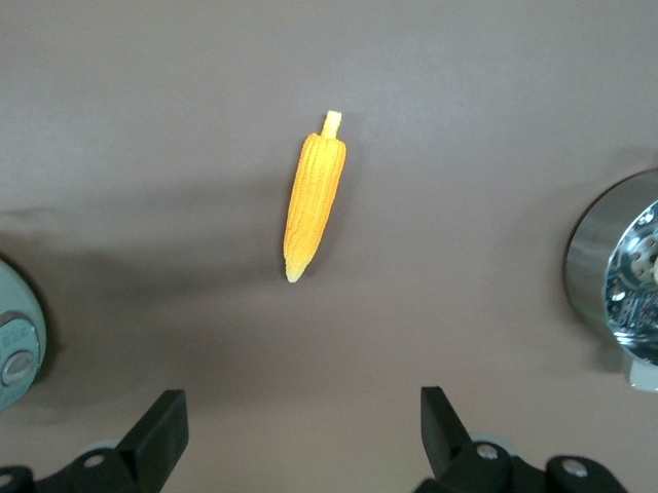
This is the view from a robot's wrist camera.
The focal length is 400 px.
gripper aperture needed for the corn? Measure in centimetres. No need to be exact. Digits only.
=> 5
